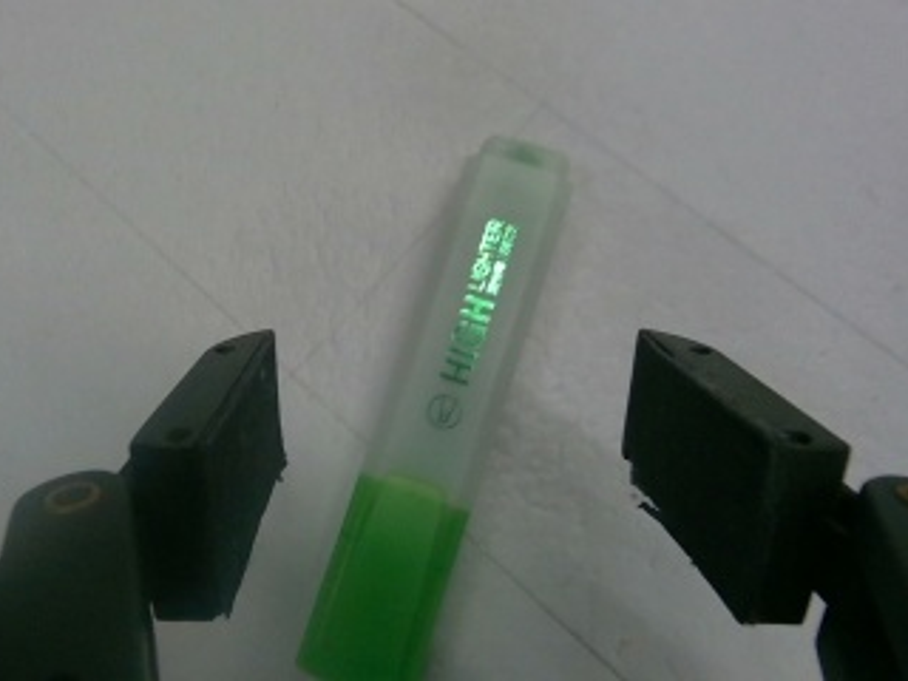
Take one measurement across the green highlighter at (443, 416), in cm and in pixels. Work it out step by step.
Actual size ≈ 2.1 cm
Opposite edges: (390, 400), (488, 430)
Size in the image = √((488 − 390)² + (430 − 400)²) = 102 px
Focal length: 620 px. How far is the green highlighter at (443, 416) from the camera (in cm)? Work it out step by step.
Distance = focal length × actual size ÷ size in the image = 620 × 2.1 ÷ 102 = 12.8 cm
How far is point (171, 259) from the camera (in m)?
0.150
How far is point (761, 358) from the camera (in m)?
0.139
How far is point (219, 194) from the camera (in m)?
0.153
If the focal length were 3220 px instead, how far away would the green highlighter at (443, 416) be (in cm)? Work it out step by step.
Distance = focal length × actual size ÷ size in the image = 3220 × 2.1 ÷ 102 = 66.3 cm
